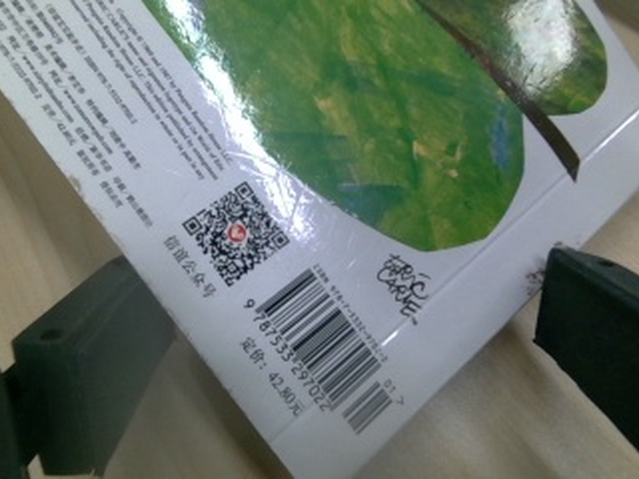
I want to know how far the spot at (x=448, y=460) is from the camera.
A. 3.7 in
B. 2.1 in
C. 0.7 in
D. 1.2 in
A.
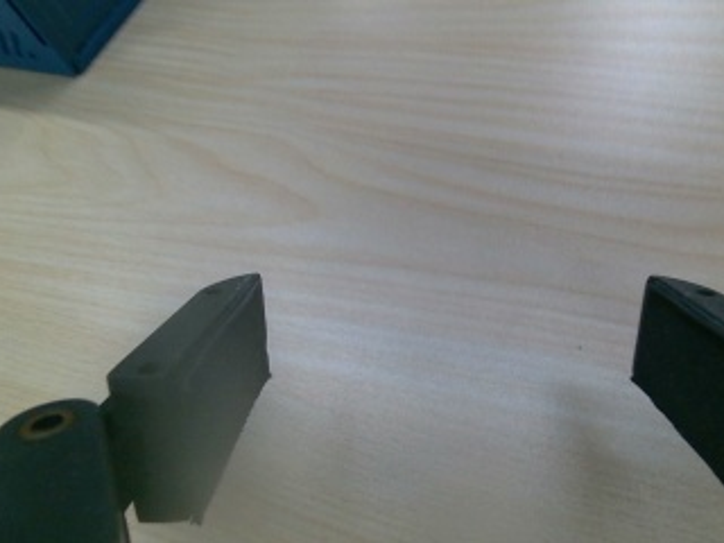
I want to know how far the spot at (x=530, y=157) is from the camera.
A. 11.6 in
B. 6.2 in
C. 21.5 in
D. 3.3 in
B.
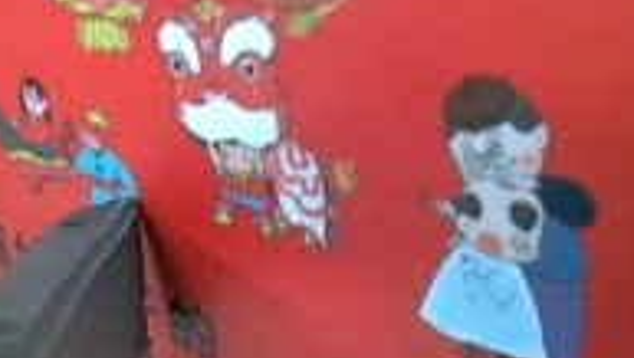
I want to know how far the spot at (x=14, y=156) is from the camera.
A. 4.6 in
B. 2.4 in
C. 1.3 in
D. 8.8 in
A.
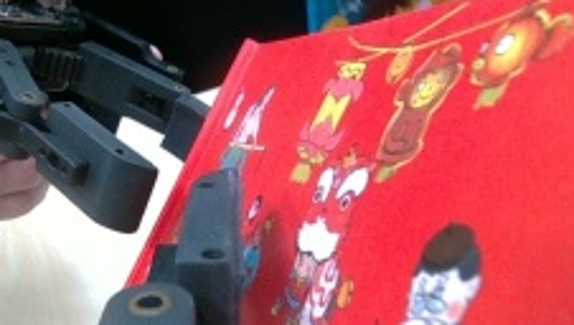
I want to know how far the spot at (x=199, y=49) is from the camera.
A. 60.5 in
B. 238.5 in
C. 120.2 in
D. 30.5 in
D.
